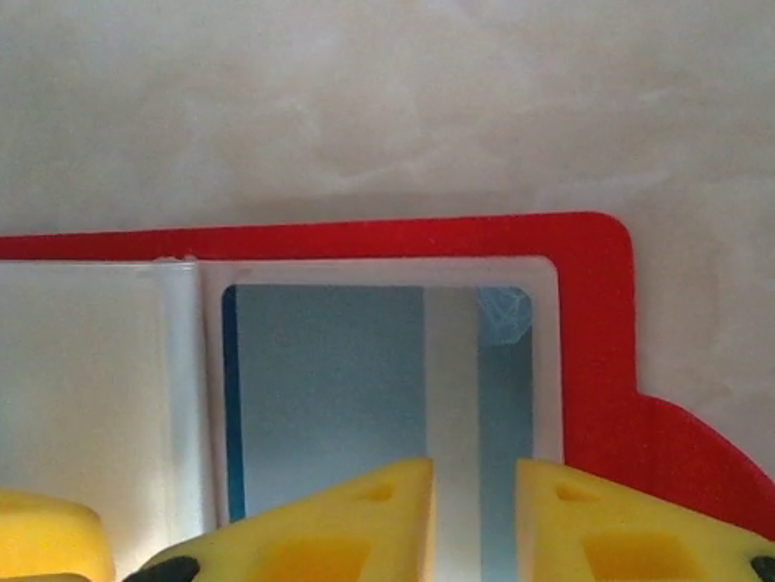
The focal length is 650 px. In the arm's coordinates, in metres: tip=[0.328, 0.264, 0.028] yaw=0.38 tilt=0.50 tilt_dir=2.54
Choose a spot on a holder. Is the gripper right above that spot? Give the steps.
Holder: pixel (605, 323)
Where the gripper would land: (495, 465)
Offset right in the image ≈ 0.017 m
Offset up in the image ≈ 0.023 m
Image right, in the arm's axes = (cos(yaw), sin(yaw)) = (cos(0.38), sin(0.38)) = (0.929, 0.371)
Image up, in the arm's axes = (-sin(yaw), cos(yaw)) = (-0.371, 0.929)
Move = offset right × image right + offset up × image up = 0.017 × (0.929, 0.371) + 0.023 × (-0.371, 0.929) = (0.007, 0.028) m
Goal = tip + move = (0.328, 0.264) + (0.007, 0.028) = (0.335, 0.292) m
Length of the move = √(0.007² + 0.028²) = 0.029 m
Lined up (within 0.02 m)? 0.029 ≥ 0.02, so no
